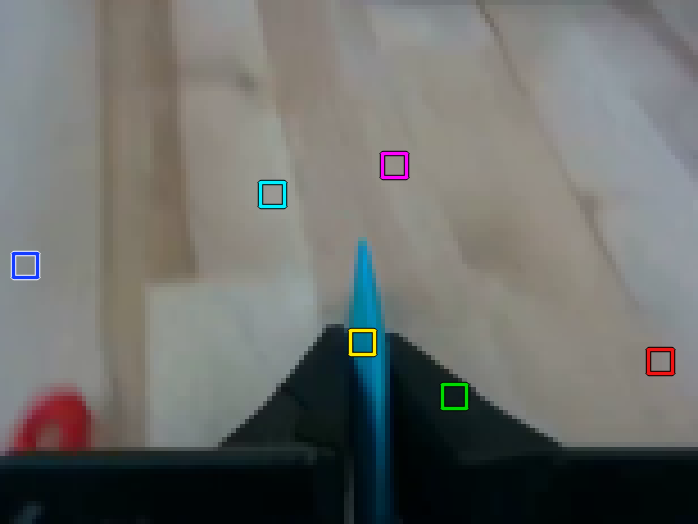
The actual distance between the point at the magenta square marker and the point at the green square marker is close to 105 mm.
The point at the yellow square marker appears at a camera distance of 98 mm.
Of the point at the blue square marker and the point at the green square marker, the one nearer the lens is the point at the green square marker.
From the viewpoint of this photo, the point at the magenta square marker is 163 mm away.
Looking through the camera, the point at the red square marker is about 141 mm away.
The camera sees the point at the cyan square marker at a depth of 151 mm.
